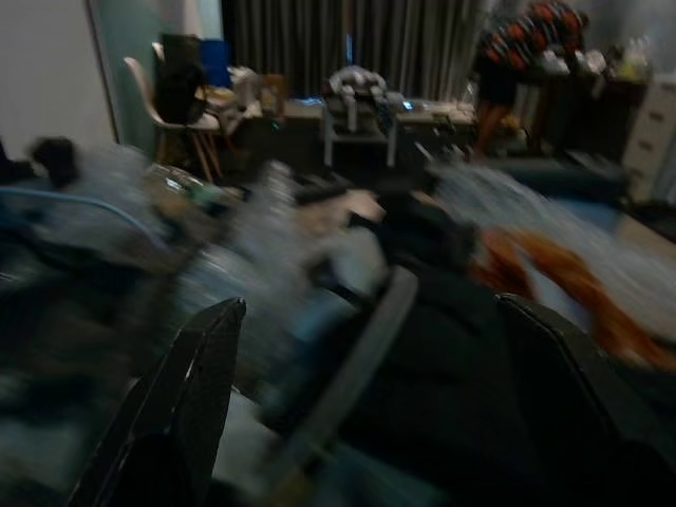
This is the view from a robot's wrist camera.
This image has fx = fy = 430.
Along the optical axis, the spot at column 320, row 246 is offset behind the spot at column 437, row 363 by 5.2 cm.
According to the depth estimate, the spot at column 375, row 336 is 16.3 cm from the camera.
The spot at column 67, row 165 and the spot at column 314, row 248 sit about 21.4 cm from each other.
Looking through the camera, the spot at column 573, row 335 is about 8.2 cm away.
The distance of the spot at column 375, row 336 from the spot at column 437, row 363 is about 3.3 cm.
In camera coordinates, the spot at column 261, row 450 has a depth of 15.1 cm.
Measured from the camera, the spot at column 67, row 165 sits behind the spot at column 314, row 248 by 8.5 cm.
